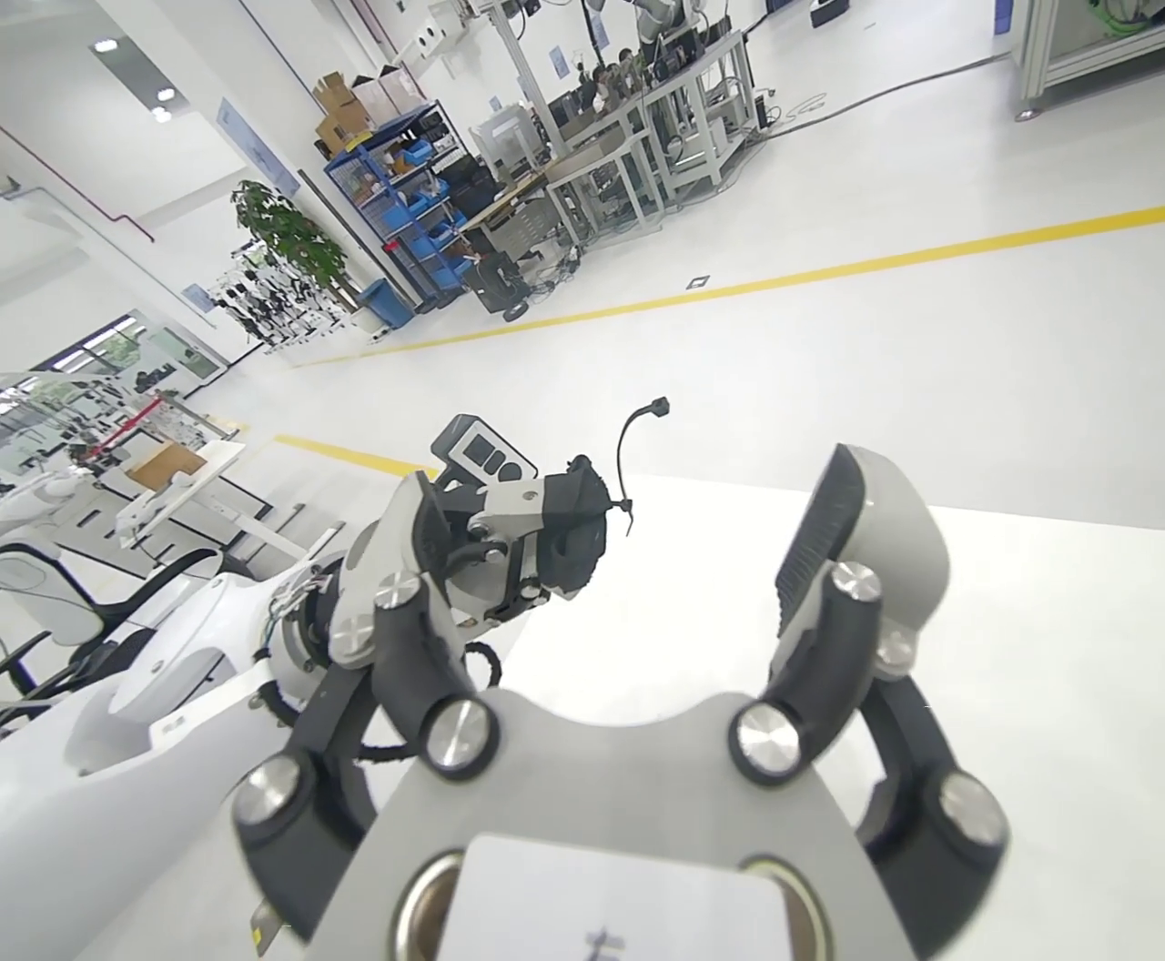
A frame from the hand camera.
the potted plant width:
1.7 ft
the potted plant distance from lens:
13.6 ft
